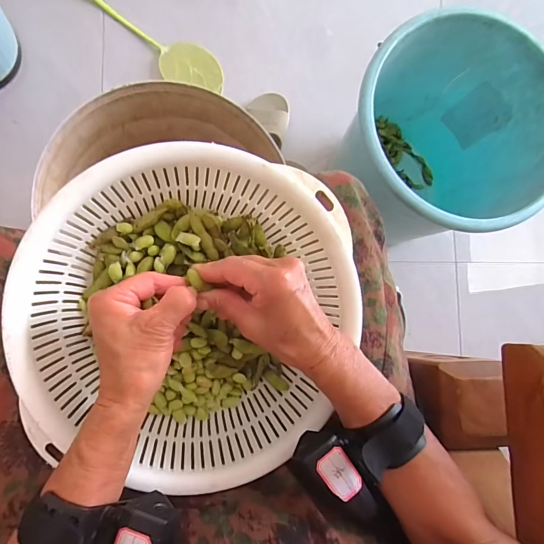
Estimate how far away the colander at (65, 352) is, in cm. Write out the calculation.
Edges: (1, 319), (362, 319)
True size ≈ 31.4 cm
Size in pixels = 362 − 1 = 361 px
Focal length ≈ 380 px
Distance from the camera = focal length × true size ÷ size in pixels = 380 × 31.4 ÷ 361 = 33.1 cm
